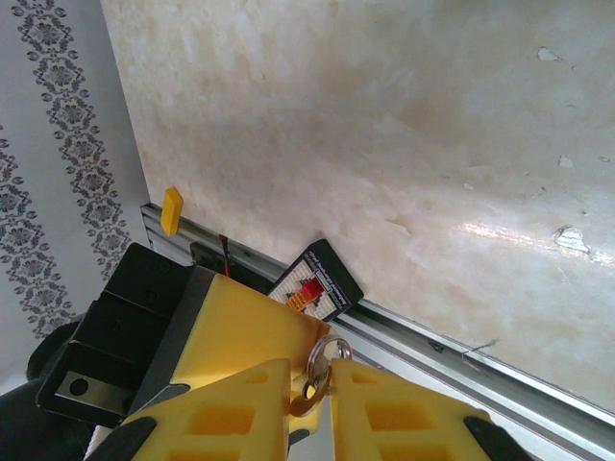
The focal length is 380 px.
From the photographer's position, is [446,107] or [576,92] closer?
[576,92]

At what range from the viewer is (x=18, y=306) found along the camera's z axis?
25.15 inches

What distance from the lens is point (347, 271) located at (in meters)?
0.346

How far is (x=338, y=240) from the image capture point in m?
0.346

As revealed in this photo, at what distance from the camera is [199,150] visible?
0.484 m

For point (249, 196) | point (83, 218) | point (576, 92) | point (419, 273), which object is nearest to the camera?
point (576, 92)

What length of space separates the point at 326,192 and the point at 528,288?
0.175 metres

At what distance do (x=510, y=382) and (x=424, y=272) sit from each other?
97mm

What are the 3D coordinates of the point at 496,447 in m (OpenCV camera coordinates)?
(0.028, 0.032, 0.056)

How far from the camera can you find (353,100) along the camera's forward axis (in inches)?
11.08

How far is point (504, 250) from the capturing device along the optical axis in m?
0.234

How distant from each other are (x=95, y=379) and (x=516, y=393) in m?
0.265

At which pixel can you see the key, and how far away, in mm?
(319,376), 101 mm

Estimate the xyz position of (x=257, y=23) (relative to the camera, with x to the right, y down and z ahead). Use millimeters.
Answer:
(-44, -185, 329)

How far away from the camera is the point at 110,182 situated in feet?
2.274

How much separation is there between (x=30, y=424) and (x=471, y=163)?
0.897 feet

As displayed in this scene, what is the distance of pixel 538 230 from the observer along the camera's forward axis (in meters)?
0.216

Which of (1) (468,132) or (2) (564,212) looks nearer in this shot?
(2) (564,212)
